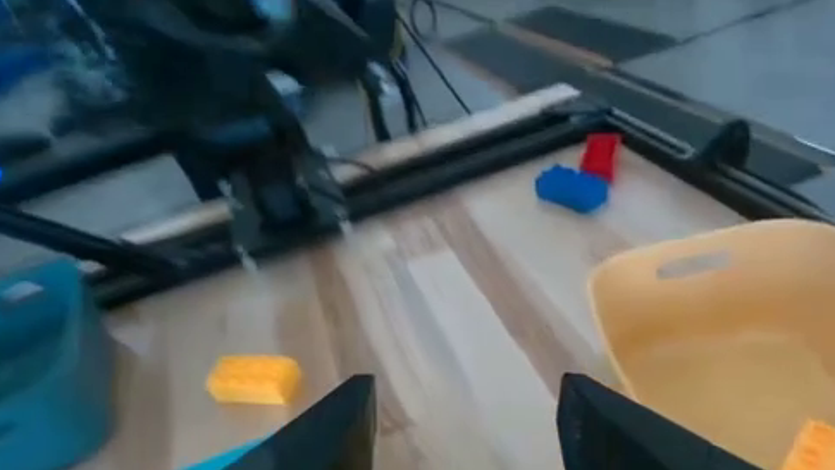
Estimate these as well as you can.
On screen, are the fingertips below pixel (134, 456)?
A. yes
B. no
B
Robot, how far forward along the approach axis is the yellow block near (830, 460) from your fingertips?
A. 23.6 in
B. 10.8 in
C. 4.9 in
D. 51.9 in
C
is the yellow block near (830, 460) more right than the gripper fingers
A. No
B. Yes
B
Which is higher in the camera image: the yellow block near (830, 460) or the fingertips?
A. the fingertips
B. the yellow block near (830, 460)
A
